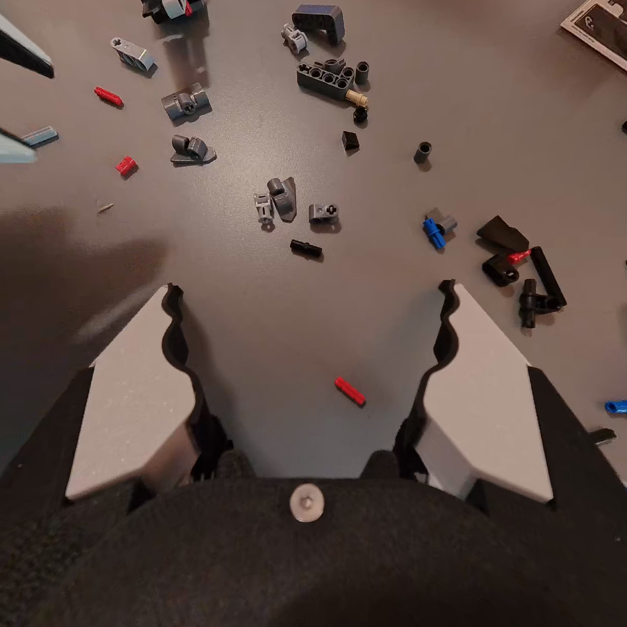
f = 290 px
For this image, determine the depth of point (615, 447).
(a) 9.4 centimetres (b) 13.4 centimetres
(b)
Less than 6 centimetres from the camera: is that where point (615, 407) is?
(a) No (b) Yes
(a)
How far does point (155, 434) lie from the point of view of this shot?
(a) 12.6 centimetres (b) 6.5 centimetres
(b)
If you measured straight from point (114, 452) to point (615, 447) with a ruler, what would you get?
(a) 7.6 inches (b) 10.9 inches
(a)
